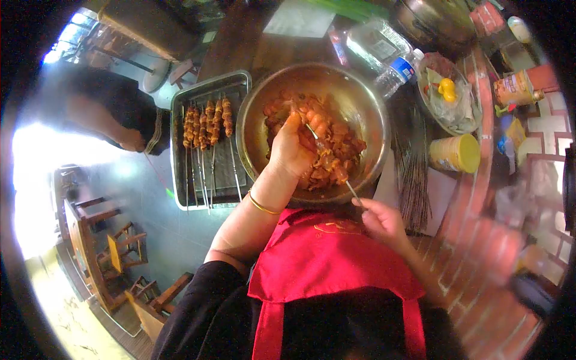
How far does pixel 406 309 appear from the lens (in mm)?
158

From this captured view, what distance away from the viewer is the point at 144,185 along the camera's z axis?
52.40 inches

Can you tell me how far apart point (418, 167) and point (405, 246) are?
306 millimetres

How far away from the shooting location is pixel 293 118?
316mm

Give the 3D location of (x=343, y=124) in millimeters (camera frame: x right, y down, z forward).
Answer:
(126, -177, 470)

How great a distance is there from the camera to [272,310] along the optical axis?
0.517 ft

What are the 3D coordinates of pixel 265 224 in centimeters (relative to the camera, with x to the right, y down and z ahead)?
(-5.4, 6.0, 30.7)

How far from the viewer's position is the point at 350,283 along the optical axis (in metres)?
0.169

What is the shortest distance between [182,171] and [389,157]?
62.3cm

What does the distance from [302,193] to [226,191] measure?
0.242 metres

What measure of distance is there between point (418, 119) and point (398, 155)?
0.478 feet

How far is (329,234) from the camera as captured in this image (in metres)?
0.258

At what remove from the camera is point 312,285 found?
6.99 inches

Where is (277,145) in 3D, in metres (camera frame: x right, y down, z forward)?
(-0.034, -0.076, 0.312)

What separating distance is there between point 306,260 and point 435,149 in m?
0.480

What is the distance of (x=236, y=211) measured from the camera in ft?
1.038

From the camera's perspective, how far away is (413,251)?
0.917ft
